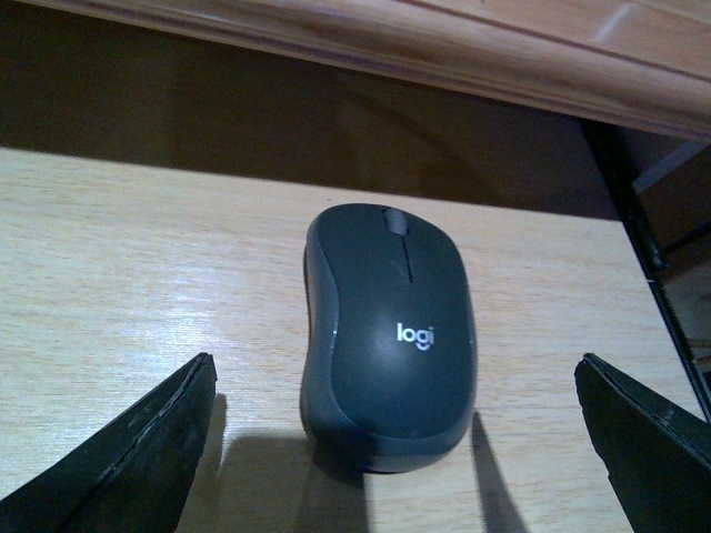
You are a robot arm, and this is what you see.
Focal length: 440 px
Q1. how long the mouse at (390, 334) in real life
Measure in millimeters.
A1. ~81 millimeters.

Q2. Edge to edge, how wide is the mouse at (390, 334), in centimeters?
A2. ~5.0 centimeters.

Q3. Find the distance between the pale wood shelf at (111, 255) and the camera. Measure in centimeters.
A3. ~14.3 centimeters.

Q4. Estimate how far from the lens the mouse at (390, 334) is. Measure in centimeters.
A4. ~12.1 centimeters.

